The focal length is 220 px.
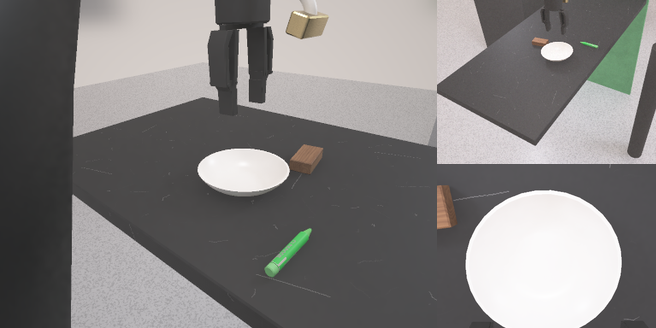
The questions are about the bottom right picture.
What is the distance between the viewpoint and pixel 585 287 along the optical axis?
0.229 m

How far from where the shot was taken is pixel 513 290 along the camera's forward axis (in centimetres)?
23.0

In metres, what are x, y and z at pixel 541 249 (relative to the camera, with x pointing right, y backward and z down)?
(-0.005, -0.223, 0.003)

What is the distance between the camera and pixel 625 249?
0.233 m

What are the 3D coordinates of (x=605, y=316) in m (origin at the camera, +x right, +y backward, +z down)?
(0.066, -0.252, 0.079)

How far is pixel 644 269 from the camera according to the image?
0.240m

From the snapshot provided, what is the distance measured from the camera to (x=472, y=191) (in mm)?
208

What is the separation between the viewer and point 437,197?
0.613ft

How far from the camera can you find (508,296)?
22.7 cm

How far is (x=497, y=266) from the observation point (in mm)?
221

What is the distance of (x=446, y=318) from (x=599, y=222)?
193 mm

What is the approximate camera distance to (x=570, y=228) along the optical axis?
0.711 feet

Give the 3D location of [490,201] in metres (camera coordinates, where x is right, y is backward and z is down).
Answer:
(-0.054, -0.211, -0.043)
